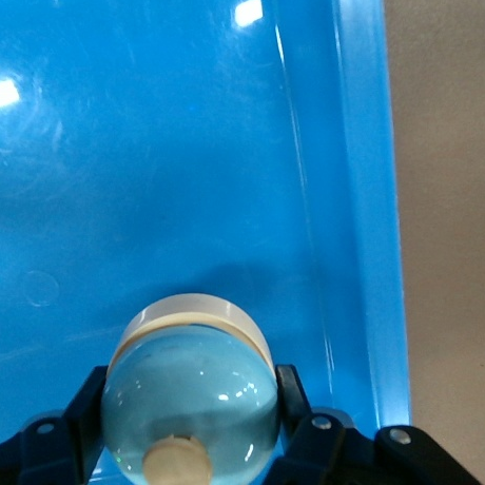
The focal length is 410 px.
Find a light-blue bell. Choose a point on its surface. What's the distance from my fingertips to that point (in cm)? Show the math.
Where the fingertips would meet: pixel (193, 382), depth ≈ 16.4 cm
Light-blue bell: pixel (193, 401), depth ≈ 11.8 cm
Ahead = object depth − fingertip depth = 11.8 − 16.4 = -4.6 cm
Right of the fingertips ≈ 0.3 cm
Down from the fingertips ≈ -1.1 cm
Straight-line distance = √(ahead² + right² + down²) = √((-4.6)² + 0.3² + (-1.1)²) = 4.7 cm
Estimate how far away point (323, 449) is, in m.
0.10
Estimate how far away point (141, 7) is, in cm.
13.4
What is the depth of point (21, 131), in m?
0.15
